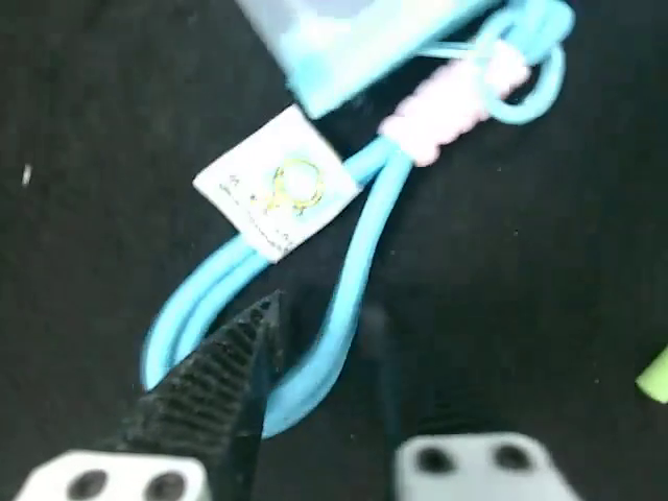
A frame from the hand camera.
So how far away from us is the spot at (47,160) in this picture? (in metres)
0.121 m.
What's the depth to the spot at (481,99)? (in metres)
0.115 m.
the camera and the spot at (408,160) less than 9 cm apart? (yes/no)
No.
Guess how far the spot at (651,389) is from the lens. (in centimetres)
13.8 cm.
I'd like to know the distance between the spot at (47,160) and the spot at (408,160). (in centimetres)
9.2 cm.
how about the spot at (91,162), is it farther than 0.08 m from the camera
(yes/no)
Yes.
